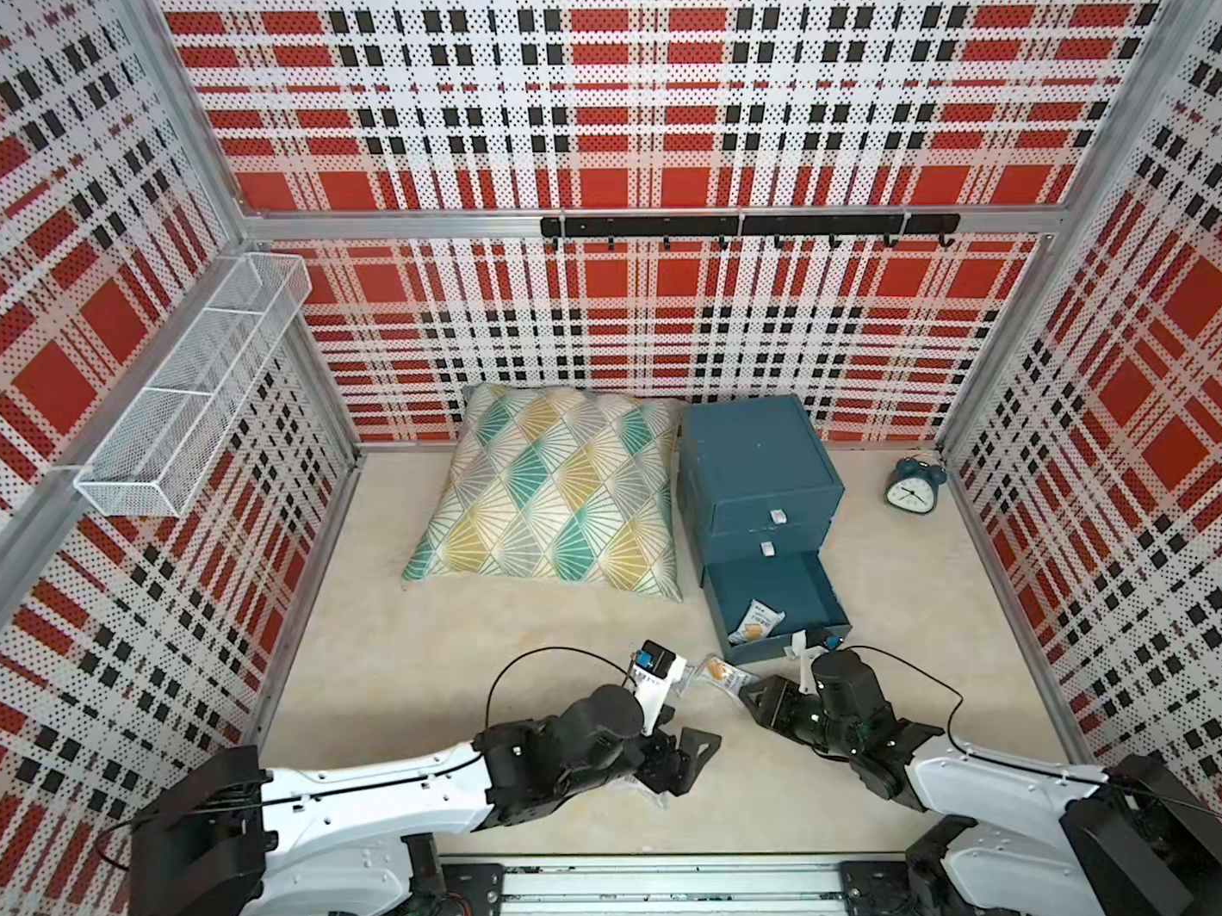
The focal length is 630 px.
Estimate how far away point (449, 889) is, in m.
0.754
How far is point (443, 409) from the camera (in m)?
1.241
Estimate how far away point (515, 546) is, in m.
0.941
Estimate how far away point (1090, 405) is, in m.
0.905
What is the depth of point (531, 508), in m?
0.951
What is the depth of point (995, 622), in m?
0.994
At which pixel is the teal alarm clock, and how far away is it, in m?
(914, 485), 1.098 m
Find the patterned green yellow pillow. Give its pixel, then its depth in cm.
(550, 485), 96.2 cm
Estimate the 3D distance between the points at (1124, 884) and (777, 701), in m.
0.390
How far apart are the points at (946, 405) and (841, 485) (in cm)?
49.5
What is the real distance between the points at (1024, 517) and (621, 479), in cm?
68.2
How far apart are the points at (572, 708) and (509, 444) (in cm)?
54.1
